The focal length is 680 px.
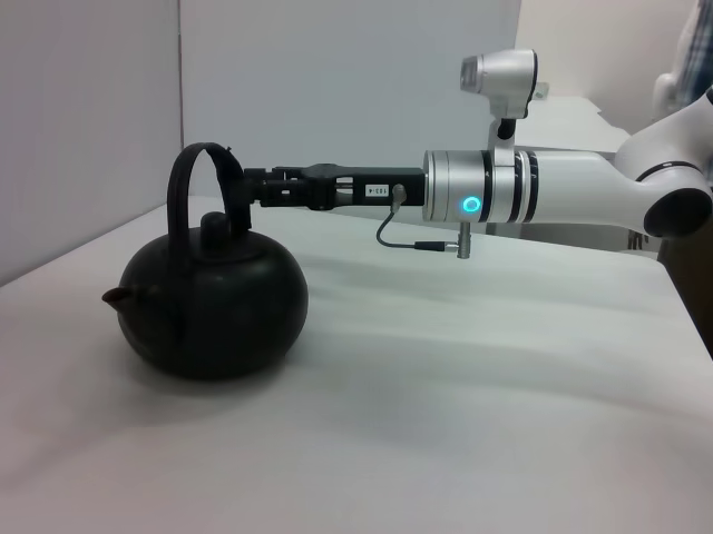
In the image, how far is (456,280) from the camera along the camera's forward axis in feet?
2.231

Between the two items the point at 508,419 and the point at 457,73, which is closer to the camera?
the point at 508,419

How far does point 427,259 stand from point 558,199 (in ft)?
0.924

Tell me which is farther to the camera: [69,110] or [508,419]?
[69,110]

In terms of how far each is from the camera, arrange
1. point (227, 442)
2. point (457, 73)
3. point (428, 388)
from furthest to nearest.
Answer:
point (457, 73) > point (428, 388) > point (227, 442)

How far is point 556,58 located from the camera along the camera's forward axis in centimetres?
249.6

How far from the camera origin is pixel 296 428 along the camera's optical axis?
42.8 cm

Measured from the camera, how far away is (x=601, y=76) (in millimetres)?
2442

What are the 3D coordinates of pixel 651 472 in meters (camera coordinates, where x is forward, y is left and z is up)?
(0.411, -0.181, -0.122)

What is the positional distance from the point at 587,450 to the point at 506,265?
32.6 centimetres

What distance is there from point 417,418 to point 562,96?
2318mm

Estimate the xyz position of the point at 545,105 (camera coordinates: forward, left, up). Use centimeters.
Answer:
(228.6, -65.6, 55.3)

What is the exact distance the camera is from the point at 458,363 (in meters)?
0.522

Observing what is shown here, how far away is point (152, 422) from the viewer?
0.426 m

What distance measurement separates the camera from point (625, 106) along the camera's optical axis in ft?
8.020

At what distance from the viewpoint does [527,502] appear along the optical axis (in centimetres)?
37.8

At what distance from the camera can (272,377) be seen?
48.3 cm

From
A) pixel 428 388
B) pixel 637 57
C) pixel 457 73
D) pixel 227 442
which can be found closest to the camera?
pixel 227 442

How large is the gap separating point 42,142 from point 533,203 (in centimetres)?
44.5

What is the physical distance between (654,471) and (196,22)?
70.0cm

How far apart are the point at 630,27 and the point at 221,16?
1.974m

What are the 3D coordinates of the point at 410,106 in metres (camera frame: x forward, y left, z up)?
(0.808, -0.073, 0.195)

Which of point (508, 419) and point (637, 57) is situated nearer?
point (508, 419)
